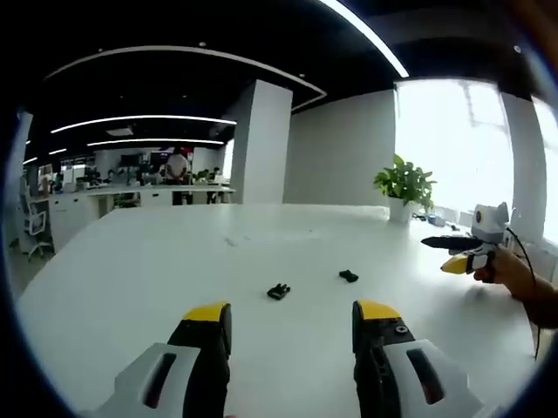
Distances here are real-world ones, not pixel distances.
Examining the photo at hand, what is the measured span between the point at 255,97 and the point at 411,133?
2261 mm

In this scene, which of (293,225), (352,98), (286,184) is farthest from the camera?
(286,184)

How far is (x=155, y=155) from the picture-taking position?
11.384ft

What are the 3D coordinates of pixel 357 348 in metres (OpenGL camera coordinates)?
(0.037, -0.068, -0.074)

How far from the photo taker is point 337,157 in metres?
2.802

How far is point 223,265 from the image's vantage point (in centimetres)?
27.7

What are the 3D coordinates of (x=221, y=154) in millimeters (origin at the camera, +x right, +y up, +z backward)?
(-1921, 1899, -4951)

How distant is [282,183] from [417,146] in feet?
6.892

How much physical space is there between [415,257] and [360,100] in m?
2.881

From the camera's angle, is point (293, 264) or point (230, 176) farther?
point (230, 176)

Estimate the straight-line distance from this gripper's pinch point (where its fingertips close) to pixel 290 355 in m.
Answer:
0.065

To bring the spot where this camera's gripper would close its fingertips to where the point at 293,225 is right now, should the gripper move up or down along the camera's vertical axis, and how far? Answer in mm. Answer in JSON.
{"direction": "up", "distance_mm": 32}

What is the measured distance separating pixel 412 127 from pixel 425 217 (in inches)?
60.91

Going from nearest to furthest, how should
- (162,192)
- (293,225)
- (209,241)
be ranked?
(209,241), (293,225), (162,192)

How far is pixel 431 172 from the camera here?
0.713 metres

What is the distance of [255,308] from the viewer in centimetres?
18.6

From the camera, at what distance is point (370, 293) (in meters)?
0.228

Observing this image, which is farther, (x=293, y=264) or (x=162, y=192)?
(x=162, y=192)

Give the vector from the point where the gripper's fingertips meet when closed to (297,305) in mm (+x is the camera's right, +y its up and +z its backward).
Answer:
(15, -50, -76)

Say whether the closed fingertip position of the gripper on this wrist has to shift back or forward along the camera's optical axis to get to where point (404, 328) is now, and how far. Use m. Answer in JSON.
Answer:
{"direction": "back", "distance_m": 0.059}

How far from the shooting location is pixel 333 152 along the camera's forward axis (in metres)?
2.862

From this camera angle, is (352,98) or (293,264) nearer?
(293,264)

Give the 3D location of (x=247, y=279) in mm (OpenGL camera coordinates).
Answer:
(-57, -84, -246)

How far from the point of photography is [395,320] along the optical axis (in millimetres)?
75

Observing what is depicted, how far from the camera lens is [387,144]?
2118mm

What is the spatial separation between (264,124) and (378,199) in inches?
77.27

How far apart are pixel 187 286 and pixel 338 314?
0.617ft
